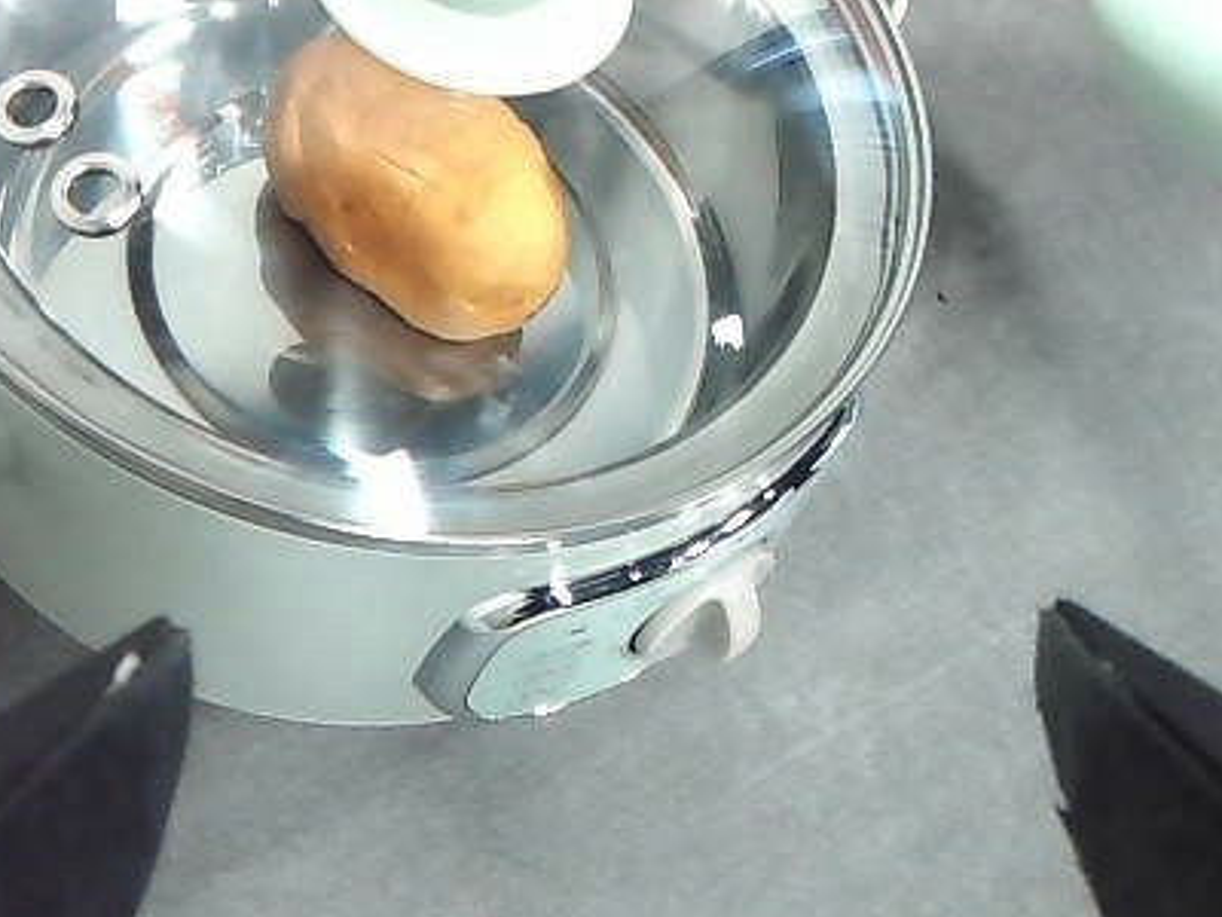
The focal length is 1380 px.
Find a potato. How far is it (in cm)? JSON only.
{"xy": [423, 184], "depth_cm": 34.7}
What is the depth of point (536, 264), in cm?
36.1
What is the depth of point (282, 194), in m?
0.371
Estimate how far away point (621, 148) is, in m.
0.440
